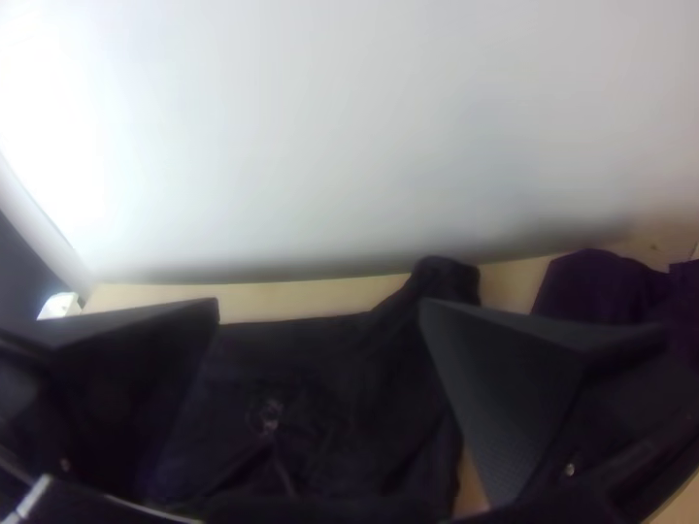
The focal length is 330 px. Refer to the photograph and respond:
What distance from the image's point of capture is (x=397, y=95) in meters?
0.373

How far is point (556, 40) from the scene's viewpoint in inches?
10.74

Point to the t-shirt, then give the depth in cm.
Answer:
(312, 388), 35.2 cm

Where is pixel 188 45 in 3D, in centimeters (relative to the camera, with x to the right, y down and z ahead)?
(-21.6, -29.2, 34.4)

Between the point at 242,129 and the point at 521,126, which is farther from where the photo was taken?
the point at 242,129

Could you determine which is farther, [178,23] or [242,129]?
[242,129]

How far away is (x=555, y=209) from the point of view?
1.516 feet

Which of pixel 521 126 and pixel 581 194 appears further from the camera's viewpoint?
pixel 581 194

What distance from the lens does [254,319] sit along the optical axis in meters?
0.489

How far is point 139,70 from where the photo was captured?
37.7cm

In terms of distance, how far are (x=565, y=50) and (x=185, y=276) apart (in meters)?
0.926

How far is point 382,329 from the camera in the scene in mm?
378

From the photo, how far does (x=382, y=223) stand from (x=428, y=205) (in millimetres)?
83

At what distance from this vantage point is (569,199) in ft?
1.455

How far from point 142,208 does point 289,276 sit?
37.1cm

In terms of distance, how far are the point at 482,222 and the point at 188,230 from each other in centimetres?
58.0

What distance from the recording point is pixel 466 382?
0.272ft

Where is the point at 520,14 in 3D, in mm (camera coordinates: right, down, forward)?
(204, -269, 262)
